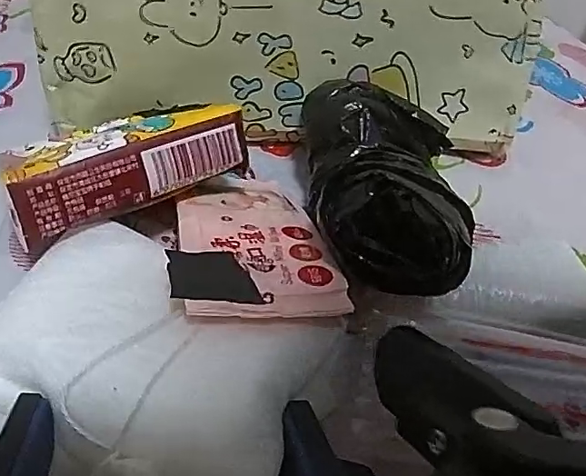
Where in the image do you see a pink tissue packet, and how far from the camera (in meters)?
(259, 259), 0.141 meters

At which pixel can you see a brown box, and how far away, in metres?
(123, 182), 0.147 metres

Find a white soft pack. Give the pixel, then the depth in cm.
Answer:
[145,359], 11.1 cm

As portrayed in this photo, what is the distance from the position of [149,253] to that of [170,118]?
0.146ft

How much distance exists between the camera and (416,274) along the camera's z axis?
0.13 metres

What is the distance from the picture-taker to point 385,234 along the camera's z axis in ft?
0.42

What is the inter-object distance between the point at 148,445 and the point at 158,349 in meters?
0.02

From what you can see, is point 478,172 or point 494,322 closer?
point 494,322

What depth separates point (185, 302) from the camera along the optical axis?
12.2 centimetres

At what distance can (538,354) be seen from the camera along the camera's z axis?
0.448 feet

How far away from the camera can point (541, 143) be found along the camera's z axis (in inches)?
10.56

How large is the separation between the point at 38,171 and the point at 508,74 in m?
0.18

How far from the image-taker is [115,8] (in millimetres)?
174

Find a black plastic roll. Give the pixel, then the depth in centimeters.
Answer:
[386,200], 12.9 centimeters

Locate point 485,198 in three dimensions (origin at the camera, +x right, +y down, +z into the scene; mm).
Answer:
(80, -16, 221)

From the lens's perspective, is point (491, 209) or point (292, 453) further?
point (491, 209)

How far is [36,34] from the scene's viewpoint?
180 mm

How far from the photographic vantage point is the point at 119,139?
150 mm

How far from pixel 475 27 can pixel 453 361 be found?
0.15 m

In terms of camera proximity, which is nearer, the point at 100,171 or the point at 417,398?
the point at 417,398

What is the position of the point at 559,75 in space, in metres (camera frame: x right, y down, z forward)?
(0.195, -0.114, 0.357)
